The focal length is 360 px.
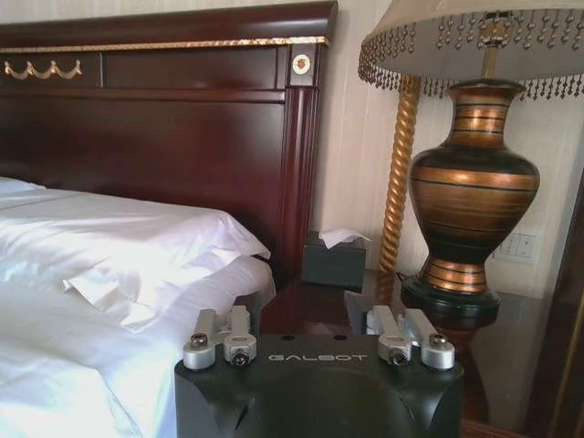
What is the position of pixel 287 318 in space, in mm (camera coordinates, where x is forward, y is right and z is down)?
(581, -1, 159)

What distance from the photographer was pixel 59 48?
1109 mm

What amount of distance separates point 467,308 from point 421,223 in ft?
0.54

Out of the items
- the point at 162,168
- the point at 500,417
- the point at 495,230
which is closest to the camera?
the point at 500,417

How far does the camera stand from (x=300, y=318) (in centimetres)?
58.7

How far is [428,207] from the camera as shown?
0.60m

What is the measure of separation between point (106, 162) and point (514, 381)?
1.19 metres

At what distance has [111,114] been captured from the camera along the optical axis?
1107mm

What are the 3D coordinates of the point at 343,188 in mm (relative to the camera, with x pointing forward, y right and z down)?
(944, 146, -87)

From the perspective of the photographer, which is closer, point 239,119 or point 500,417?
point 500,417

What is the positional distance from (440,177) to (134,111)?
2.976 ft

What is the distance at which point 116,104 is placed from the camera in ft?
3.59

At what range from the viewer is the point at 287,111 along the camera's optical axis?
891mm

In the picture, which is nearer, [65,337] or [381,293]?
[65,337]

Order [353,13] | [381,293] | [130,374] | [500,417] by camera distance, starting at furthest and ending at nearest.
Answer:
1. [353,13]
2. [381,293]
3. [130,374]
4. [500,417]

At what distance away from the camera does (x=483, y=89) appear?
22.01 inches

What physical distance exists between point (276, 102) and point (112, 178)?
2.031 ft

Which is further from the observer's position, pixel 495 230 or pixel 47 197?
pixel 47 197

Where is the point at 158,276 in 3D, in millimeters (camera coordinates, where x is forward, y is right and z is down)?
(635, -231, 97)

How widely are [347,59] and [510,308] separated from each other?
26.17 inches

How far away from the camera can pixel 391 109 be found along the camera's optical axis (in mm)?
867

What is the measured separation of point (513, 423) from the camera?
39.6 cm

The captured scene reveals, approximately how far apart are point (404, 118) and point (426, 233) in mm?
321
